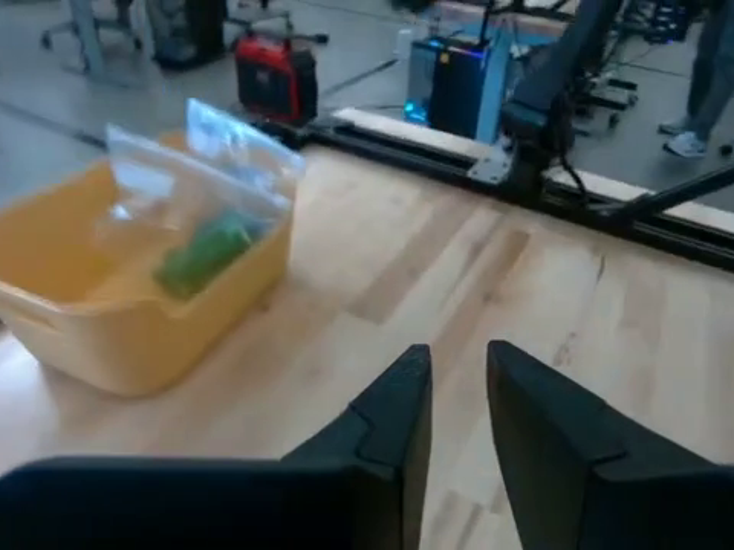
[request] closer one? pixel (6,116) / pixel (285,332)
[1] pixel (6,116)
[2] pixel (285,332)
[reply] [2] pixel (285,332)
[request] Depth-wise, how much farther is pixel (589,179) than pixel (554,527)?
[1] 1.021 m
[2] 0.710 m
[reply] [2] 0.710 m
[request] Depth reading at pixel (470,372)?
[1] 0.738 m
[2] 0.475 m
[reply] [2] 0.475 m
